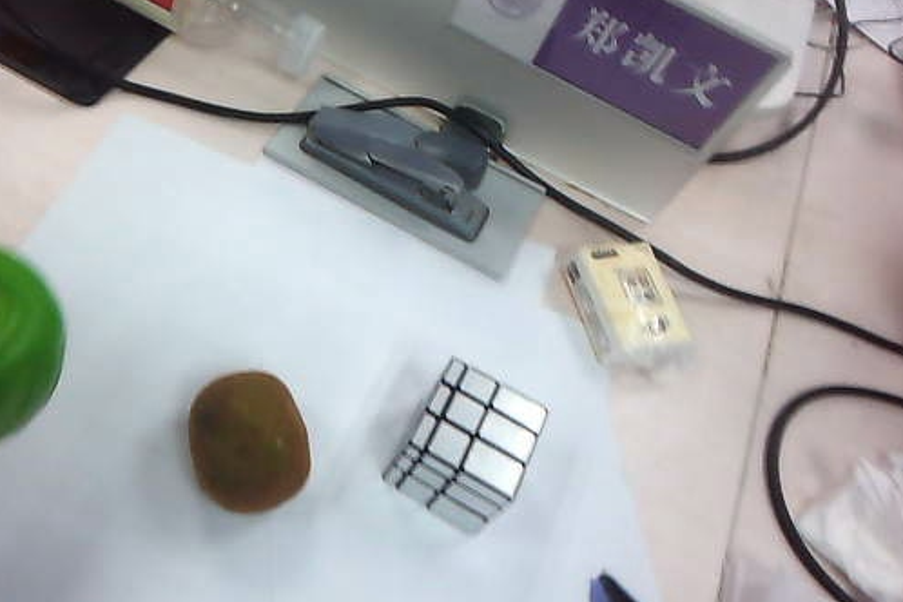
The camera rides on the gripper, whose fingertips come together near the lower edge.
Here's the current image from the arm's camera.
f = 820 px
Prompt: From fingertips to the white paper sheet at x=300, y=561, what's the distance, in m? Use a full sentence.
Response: The gap from the gripper tips to the white paper sheet at x=300, y=561 is around 0.345 m.

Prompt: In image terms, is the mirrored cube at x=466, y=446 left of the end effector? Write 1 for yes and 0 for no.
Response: 0

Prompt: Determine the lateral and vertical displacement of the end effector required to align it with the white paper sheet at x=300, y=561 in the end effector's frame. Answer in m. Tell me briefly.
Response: Go 0.019 m left and 0.267 m down.

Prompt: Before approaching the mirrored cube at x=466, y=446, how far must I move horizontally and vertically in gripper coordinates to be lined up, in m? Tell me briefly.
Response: The gripper should go 0.064 m right and 0.209 m down.

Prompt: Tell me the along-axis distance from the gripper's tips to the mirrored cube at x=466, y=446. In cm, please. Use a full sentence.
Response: The remaining forward travel before the fingers are even with the mirrored cube at x=466, y=446 is 24.2 cm.

